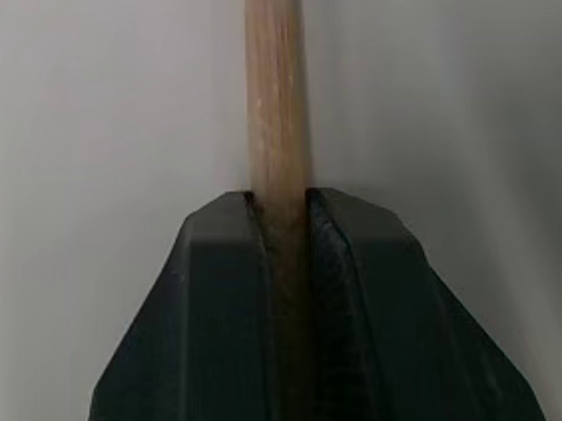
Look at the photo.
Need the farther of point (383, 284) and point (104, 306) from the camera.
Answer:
Point (104, 306)
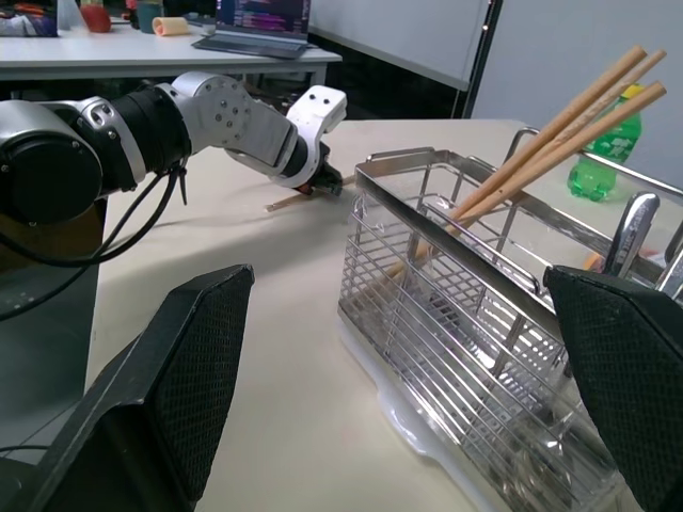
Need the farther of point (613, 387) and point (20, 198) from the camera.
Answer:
Point (20, 198)
